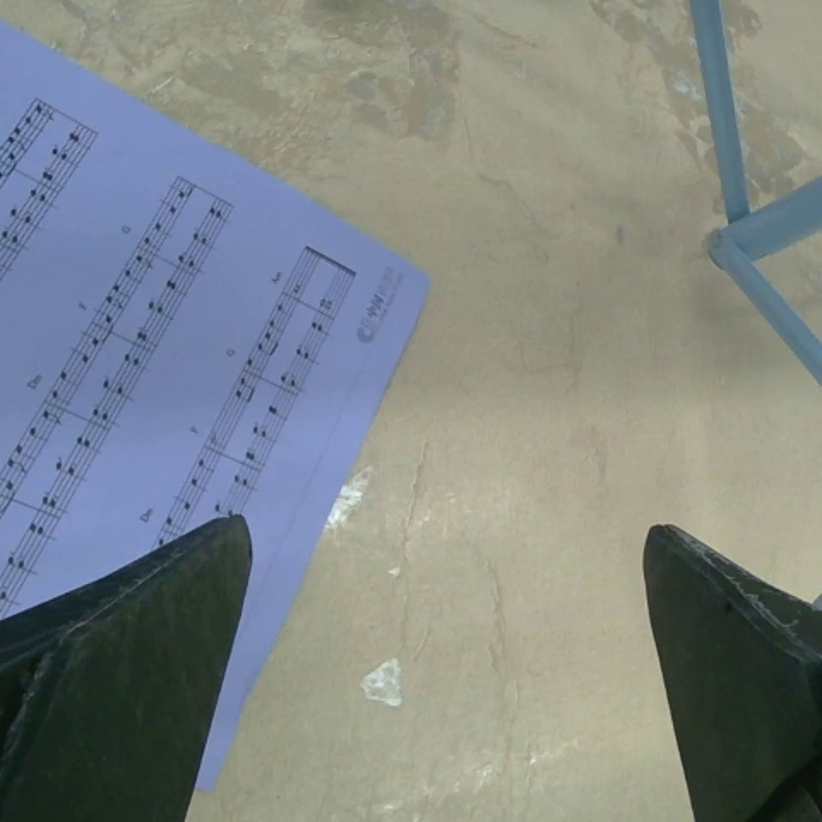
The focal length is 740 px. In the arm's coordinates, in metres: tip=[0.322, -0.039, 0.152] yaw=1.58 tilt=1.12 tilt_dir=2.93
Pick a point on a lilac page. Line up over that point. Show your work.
Lilac page: at (76, 329)
Going straight down, the gripper lands at: (300, 561)
Offset right in the picture ≈ -0.082 m
Offset up in the picture ≈ 0.076 m
Picture right, in the arm's axes = (cos(yaw), sin(yaw)) = (cos(1.58), sin(1.58)) = (-0.009, 1.000)
Picture up, in the arm's axes = (-sin(yaw), cos(yaw)) = (-1.000, -0.009)
Move = offset right * picture right + offset up * picture up = -0.082 * (-0.009, 1.000) + 0.076 * (-1.000, -0.009) = (-0.075, -0.083) m
Target = tip + move = (0.322, -0.039) + (-0.075, -0.083) = (0.247, -0.122) m
Length of the move = sqrt((-0.075)^2 + (-0.083)^2) = 0.112 m
Lined up already (within 0.02 m)? 0.112 >= 0.02, so no
